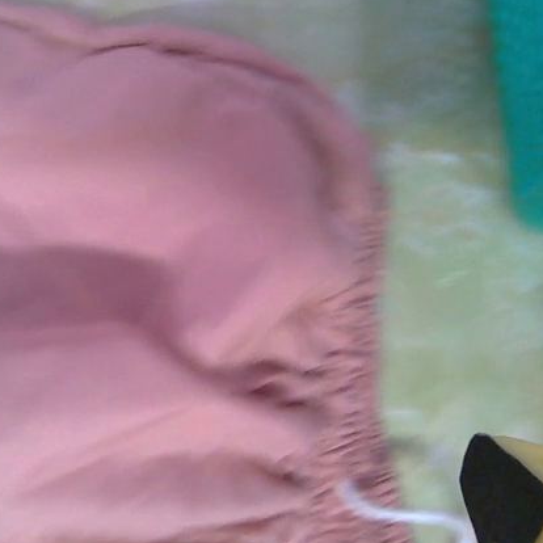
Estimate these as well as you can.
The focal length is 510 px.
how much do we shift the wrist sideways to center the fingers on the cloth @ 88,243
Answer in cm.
Left by 6.4 cm.
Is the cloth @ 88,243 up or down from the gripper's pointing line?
Down.
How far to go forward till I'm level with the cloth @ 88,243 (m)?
0.162 m.
